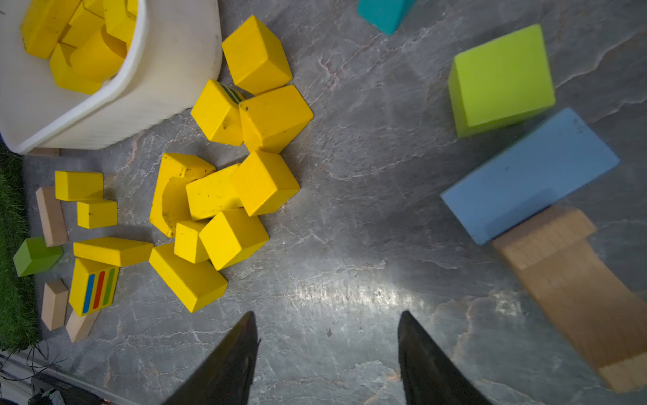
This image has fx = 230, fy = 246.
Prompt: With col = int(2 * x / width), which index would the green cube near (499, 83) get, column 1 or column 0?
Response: Column 1.

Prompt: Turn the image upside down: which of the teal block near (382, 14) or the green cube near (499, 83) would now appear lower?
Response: The teal block.

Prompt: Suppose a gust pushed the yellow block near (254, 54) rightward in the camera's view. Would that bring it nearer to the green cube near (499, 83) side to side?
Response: Yes.

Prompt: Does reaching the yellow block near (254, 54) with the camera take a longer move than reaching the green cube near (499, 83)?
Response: Yes.

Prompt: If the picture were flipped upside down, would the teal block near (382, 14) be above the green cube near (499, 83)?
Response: No.

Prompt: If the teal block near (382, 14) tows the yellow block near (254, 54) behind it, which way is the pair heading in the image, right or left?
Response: Right.

